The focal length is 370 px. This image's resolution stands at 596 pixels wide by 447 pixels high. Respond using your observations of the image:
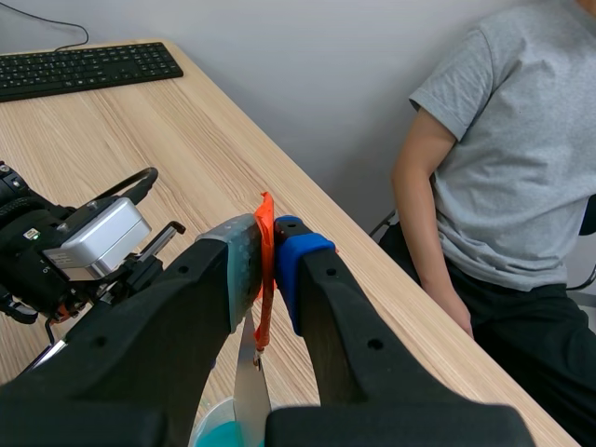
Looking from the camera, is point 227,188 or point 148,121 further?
point 148,121

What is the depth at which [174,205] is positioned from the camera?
529 millimetres

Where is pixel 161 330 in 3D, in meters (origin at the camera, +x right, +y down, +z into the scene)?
(-0.028, 0.022, 0.072)

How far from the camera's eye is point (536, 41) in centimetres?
65.7

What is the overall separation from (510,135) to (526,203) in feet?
0.452

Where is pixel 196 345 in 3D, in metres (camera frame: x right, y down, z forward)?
(-0.026, 0.030, 0.087)

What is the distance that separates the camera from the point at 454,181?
2.563 ft

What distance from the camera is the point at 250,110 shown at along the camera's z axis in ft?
3.090

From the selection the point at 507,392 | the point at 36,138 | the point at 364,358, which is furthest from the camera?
the point at 36,138

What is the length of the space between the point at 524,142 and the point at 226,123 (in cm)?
56.6

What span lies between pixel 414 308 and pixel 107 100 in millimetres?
623

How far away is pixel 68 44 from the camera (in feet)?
2.747

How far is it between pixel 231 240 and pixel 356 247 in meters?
0.463

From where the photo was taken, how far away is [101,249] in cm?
19.1

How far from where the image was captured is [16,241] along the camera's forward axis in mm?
237

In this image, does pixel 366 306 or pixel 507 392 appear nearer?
pixel 366 306

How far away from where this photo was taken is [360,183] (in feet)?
3.631

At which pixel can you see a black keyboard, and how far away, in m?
[83,70], 0.662 m
